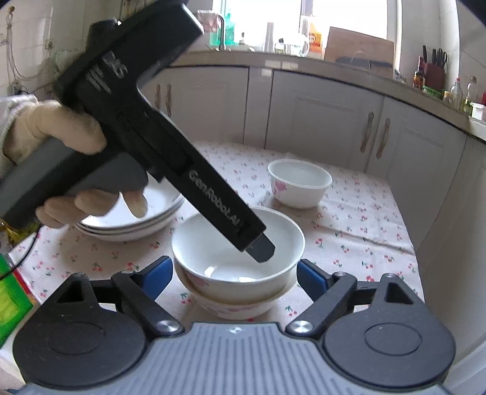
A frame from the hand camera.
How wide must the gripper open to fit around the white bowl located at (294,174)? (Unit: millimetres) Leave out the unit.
87
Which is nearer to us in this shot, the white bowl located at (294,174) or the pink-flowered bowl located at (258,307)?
pink-flowered bowl
